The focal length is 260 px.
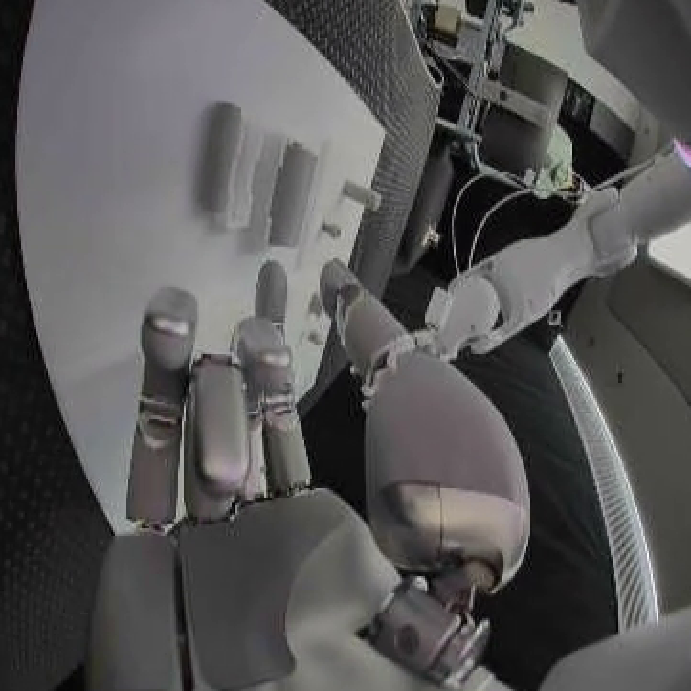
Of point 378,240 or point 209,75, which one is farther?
point 378,240

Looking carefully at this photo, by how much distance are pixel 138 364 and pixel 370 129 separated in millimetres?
326

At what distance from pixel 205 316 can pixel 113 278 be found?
0.251 ft

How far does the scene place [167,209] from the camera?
0.113 meters

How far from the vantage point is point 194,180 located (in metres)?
0.120

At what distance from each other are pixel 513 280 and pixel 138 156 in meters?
0.460

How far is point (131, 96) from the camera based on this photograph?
68 mm

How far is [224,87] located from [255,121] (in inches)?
1.28

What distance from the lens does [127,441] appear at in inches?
5.41

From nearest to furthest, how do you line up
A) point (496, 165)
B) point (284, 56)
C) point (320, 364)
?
point (284, 56)
point (320, 364)
point (496, 165)

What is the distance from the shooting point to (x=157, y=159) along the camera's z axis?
95mm

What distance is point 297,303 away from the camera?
29.8cm

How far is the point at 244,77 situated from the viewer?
0.379 ft

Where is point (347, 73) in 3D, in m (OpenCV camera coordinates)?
(0.009, -0.216, 0.203)

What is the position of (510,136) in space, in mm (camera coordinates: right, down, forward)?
(792, -762, 930)

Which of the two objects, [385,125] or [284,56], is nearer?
[284,56]

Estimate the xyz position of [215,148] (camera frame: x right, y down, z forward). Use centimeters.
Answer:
(-7.3, -9.2, 12.0)

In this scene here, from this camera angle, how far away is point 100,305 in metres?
0.094

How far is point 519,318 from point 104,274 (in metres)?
0.472

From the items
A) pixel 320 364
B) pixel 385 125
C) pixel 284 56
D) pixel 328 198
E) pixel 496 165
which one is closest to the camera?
pixel 284 56

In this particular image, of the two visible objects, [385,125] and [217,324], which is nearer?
[217,324]

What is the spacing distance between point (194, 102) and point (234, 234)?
81mm

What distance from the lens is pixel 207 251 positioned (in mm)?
152
